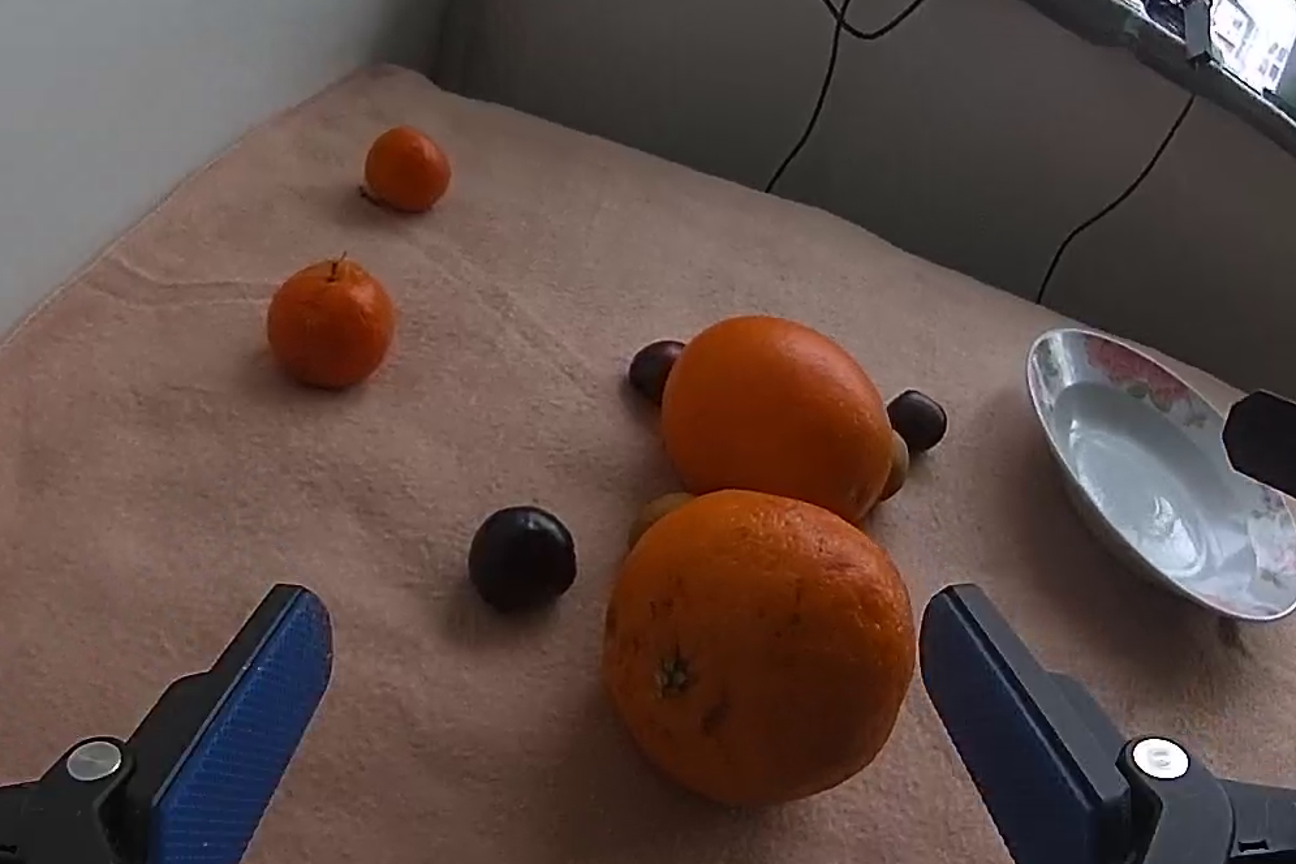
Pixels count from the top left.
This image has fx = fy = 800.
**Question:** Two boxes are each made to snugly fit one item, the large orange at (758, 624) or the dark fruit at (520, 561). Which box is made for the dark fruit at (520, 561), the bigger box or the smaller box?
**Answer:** the smaller box

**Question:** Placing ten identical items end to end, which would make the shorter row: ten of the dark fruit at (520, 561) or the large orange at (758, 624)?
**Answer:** the dark fruit

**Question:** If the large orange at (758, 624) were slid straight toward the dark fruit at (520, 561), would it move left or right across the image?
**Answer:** left

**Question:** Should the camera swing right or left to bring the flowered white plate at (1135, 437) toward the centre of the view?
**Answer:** right

